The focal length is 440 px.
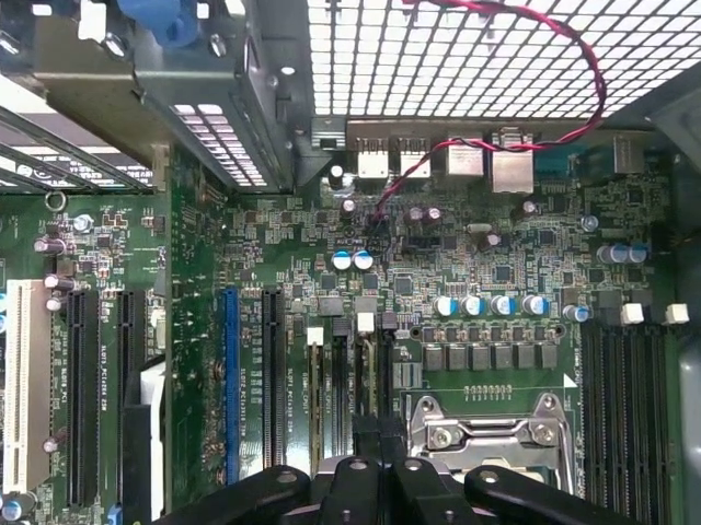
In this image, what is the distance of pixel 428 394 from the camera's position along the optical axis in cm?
19.4

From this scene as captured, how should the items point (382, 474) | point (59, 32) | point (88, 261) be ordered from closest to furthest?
point (59, 32)
point (382, 474)
point (88, 261)

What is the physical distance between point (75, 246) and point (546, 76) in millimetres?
196

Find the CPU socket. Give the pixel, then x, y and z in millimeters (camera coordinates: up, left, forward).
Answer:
(487, 432), at (-72, -61, 190)

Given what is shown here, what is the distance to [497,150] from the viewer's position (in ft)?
0.546

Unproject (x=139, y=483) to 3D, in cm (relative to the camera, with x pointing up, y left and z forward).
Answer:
(-6.0, 5.9, 12.0)

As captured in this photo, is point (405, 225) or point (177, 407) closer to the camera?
point (177, 407)

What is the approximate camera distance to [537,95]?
14.4 centimetres

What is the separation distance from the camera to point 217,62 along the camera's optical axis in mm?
86

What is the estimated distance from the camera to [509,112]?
0.516 ft

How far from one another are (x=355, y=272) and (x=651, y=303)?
0.436ft

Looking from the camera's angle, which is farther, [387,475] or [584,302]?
[584,302]

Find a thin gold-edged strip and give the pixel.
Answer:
[319,406]

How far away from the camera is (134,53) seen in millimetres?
84

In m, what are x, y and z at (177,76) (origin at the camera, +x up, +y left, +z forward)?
(0.039, 0.034, 0.086)

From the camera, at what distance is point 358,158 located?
18.3cm

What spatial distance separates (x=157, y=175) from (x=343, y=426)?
0.408 feet

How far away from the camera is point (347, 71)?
126 millimetres

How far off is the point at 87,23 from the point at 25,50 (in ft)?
0.044
